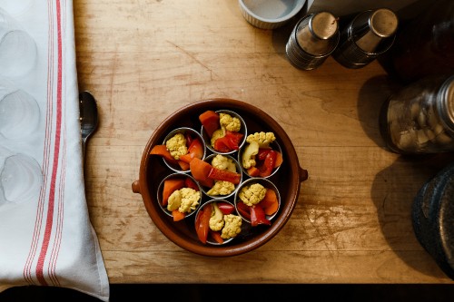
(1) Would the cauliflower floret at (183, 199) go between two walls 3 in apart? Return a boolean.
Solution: true
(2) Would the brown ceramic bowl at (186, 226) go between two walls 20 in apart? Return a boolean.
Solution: true
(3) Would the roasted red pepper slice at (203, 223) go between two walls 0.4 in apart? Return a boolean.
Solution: false
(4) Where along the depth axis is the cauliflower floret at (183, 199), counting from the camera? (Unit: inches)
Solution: 36.0 in
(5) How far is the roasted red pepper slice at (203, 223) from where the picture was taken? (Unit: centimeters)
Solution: 92.3 cm
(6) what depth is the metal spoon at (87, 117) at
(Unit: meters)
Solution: 0.987 m
